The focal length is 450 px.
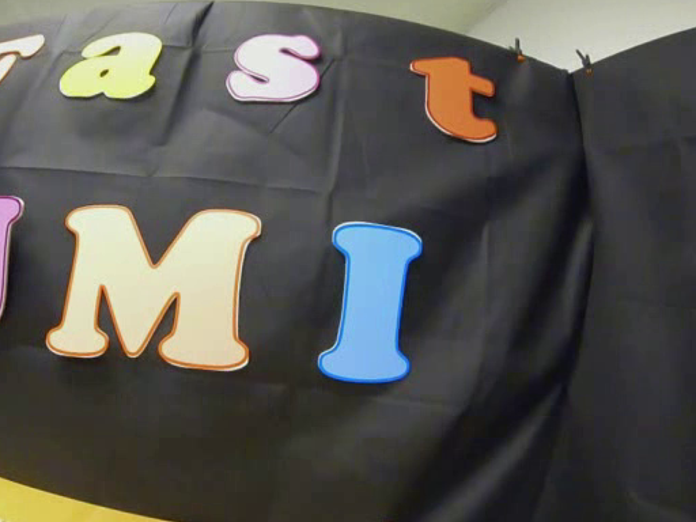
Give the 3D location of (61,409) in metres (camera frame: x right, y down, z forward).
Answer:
(-0.515, 0.287, 0.616)

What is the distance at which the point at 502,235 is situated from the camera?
83.2cm

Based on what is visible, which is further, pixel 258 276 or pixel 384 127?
pixel 384 127

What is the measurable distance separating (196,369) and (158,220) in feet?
1.016

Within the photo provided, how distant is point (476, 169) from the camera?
85.6 cm

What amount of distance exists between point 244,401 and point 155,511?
1.008ft

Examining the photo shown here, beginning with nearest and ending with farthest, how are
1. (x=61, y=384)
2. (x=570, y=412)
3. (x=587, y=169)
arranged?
1. (x=61, y=384)
2. (x=570, y=412)
3. (x=587, y=169)

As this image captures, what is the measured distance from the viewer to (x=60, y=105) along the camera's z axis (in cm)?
73.4

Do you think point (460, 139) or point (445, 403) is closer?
point (445, 403)

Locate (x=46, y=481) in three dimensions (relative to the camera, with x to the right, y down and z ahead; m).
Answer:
(-0.573, 0.460, 0.580)

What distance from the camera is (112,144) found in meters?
0.740

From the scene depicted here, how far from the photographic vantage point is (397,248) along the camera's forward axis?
785 mm

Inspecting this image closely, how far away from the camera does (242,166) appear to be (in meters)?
0.781

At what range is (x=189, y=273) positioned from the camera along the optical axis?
2.336ft

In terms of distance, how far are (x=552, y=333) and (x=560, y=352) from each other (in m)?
0.047

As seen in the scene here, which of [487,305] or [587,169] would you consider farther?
[587,169]

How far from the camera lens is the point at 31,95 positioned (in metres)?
0.725

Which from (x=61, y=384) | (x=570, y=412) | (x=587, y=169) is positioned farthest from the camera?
(x=587, y=169)

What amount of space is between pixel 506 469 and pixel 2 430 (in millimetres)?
1025

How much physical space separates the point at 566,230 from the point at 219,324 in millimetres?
732

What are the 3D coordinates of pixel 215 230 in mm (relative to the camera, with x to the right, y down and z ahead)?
(-228, -66, 738)

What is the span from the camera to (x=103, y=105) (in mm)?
757

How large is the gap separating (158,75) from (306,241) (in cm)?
53.3
